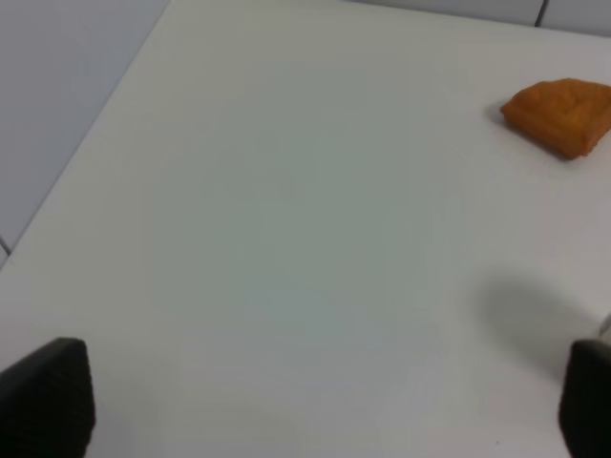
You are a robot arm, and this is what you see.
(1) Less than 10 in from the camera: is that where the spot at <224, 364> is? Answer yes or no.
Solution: no
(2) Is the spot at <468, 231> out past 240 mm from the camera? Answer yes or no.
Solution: yes
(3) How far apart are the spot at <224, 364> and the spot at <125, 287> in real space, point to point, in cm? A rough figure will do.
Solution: about 11 cm
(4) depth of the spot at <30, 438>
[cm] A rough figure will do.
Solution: about 10 cm
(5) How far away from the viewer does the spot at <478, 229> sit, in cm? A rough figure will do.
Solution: about 50 cm
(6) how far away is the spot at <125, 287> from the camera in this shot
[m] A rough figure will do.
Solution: about 0.46 m
